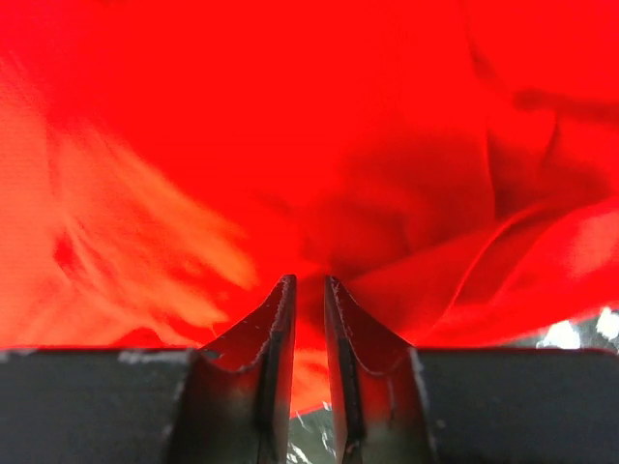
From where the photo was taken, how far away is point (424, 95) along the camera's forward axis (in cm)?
11.6

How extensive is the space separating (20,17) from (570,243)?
7.71 inches

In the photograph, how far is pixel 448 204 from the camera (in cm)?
13.2

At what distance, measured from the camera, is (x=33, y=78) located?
0.13 meters

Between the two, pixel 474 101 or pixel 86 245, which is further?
pixel 86 245

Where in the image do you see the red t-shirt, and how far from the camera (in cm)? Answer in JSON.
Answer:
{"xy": [406, 174], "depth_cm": 12.9}

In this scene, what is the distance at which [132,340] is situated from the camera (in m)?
0.21

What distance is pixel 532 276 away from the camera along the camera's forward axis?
140 millimetres

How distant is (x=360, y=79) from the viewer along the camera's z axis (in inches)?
4.60

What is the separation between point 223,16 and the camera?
0.11 metres

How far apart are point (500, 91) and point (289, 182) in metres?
0.07

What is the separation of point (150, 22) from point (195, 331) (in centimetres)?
13.1

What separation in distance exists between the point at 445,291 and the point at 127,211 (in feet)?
0.43

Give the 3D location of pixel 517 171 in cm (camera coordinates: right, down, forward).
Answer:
(6.7, -2.1, 12.4)

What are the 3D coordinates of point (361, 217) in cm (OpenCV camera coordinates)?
(1.8, -0.7, 14.0)

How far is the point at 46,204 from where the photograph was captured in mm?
163

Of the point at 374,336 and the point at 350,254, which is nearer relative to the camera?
the point at 374,336
